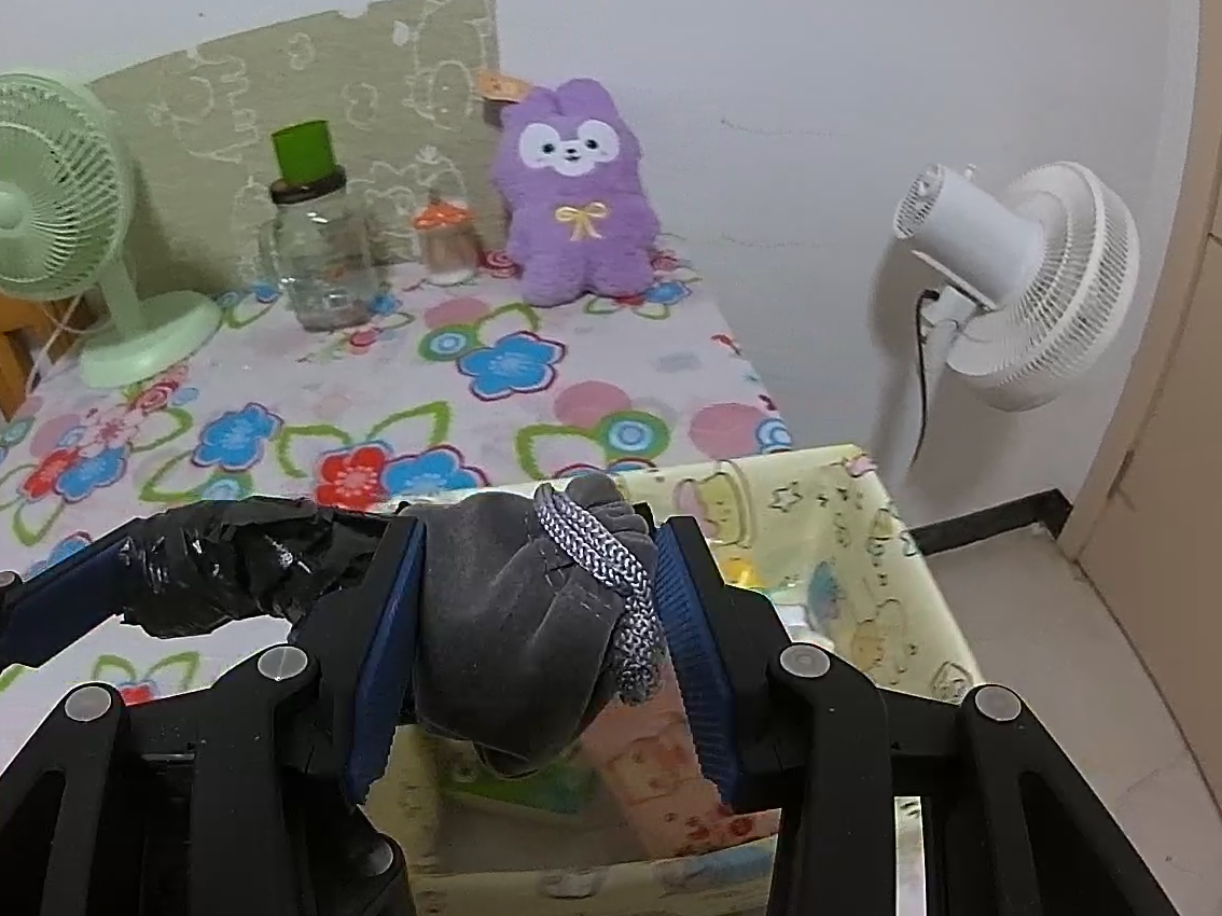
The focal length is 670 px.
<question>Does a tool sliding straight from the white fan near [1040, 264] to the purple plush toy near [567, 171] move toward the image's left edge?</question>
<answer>yes</answer>
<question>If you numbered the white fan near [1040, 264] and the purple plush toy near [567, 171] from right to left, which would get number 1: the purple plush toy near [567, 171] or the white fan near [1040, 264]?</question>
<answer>the white fan</answer>
